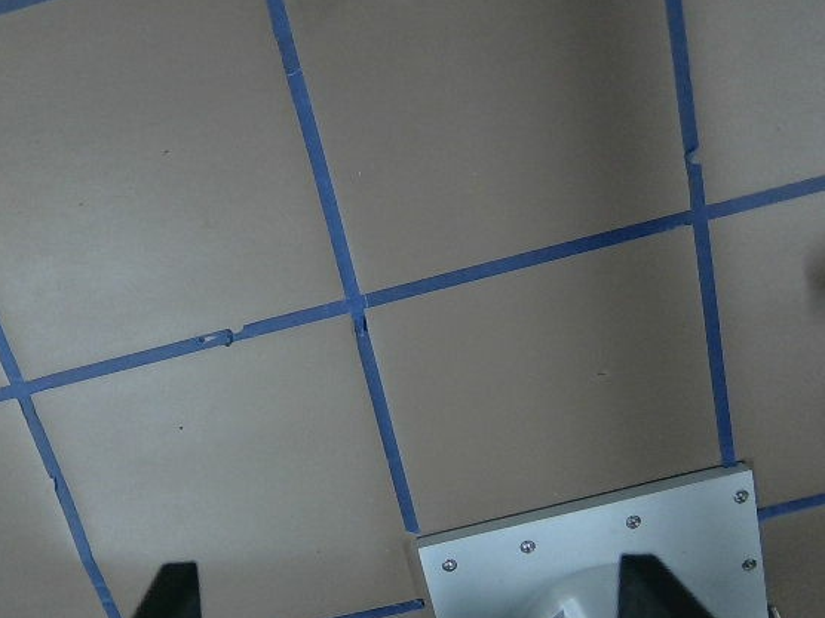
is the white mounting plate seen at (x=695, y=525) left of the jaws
No
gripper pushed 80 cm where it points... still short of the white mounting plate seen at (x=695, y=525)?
No
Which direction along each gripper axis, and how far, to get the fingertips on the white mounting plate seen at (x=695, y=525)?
24.2 cm right, 13.0 cm down, 34.3 cm forward
